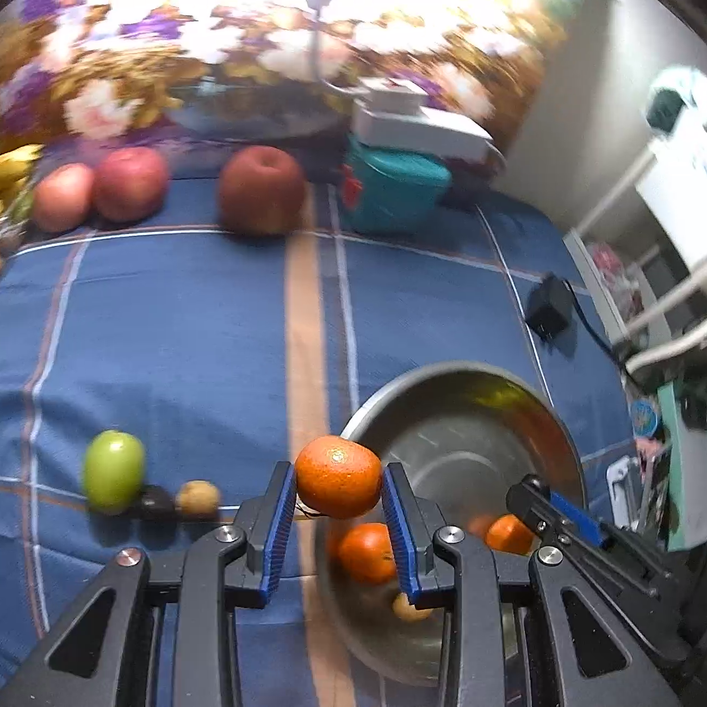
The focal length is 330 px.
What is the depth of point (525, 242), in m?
0.375
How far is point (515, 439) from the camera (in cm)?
25.2
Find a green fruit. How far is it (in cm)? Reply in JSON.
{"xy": [112, 475], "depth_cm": 15.2}
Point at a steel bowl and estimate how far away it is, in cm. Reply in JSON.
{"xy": [466, 428], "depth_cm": 24.9}
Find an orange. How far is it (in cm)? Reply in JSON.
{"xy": [336, 472], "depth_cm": 11.8}
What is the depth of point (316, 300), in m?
0.253
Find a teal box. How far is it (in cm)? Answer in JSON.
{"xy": [390, 190], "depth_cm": 24.8}
